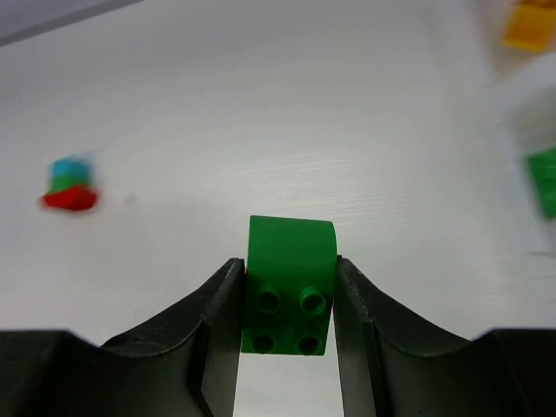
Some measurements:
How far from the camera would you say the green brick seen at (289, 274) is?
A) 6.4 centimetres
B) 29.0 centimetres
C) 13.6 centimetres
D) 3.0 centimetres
C)

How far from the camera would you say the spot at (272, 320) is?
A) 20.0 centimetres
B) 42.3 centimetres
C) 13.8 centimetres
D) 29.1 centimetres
C)

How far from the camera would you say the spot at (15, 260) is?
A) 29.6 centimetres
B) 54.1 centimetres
B)

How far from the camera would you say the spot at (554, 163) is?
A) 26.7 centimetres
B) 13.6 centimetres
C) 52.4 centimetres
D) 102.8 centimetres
A)

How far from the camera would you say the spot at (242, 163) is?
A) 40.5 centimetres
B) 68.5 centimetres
A)

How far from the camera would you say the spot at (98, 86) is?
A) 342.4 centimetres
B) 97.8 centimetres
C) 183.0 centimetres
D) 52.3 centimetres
D)

